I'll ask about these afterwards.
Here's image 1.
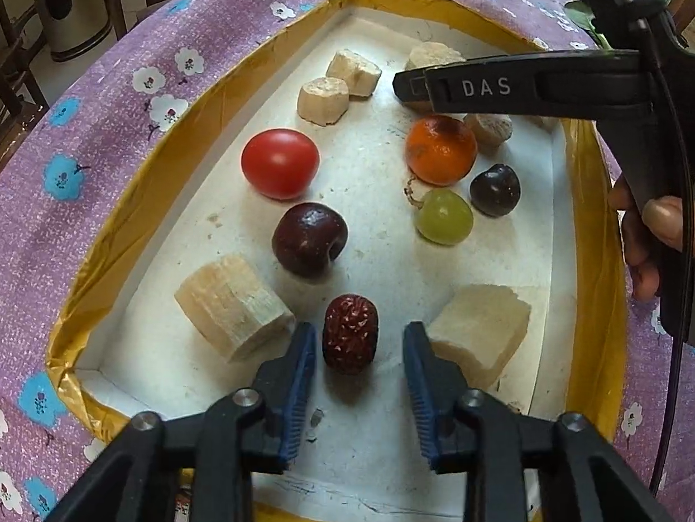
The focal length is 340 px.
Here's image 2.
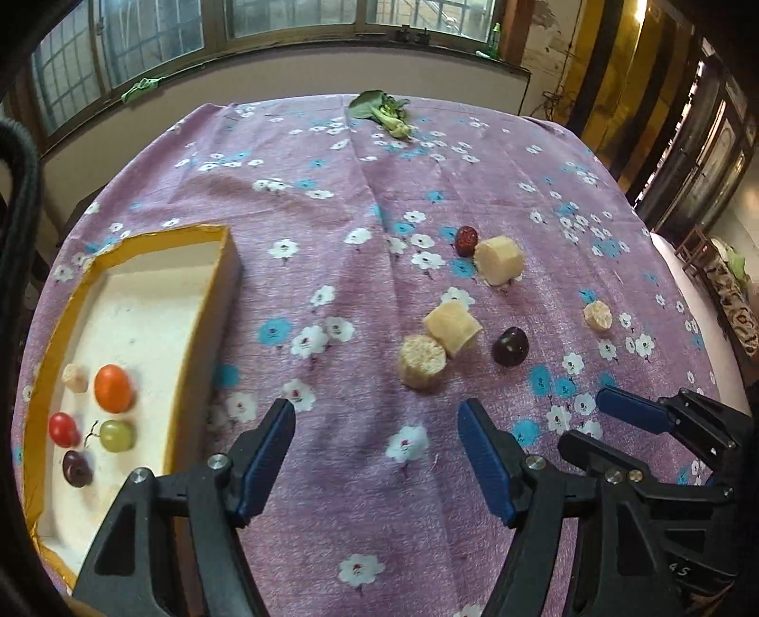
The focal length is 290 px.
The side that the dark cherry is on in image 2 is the right.
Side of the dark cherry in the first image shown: right.
